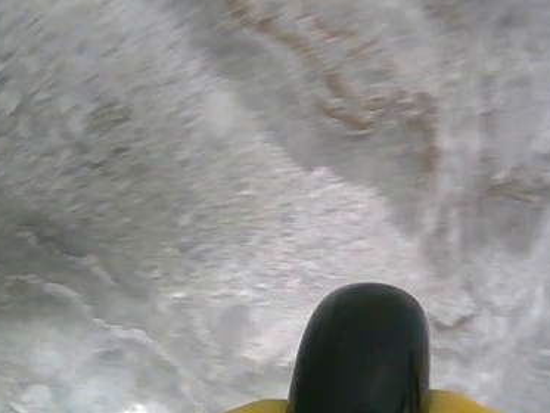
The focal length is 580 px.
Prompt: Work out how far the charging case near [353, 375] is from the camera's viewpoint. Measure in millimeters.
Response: approximately 76 mm

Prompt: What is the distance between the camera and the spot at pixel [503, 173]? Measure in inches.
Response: approximately 10.1 in

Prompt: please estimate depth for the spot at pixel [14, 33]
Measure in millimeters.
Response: approximately 110 mm

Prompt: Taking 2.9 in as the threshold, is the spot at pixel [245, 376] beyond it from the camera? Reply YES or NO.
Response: YES

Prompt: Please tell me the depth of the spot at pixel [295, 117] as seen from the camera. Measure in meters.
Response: approximately 0.161 m

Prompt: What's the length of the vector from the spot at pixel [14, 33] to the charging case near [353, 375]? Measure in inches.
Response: approximately 3.4 in

